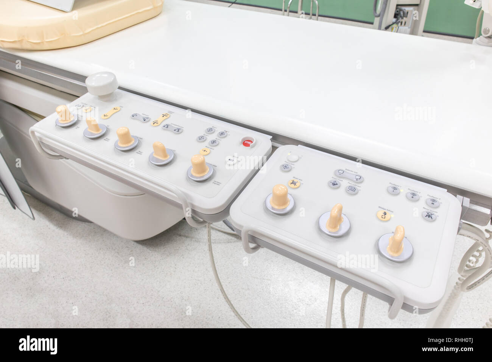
Q1. What depth would a depth sensor at the camera report for the second control panel at pixel <354, 220>?
a: 0.201 meters
b: 0.301 meters
c: 0.678 meters
d: 0.452 meters
A1. c

Q2. What is the longest dimension of the tall beige lever at pixel <396, 242>?
a: 0.045 meters
b: 0.031 meters
c: 0.022 meters
A2. a

Q3. how long the second control panel at pixel <354, 220> is?
a: 0.634 meters
b: 0.342 meters
A3. b

Q4. Depth comparison between the tall beige lever at pixel <396, 242> and the white control panel housing at pixel <173, 135>: which is farther?
a: the tall beige lever
b: the white control panel housing
A4. b

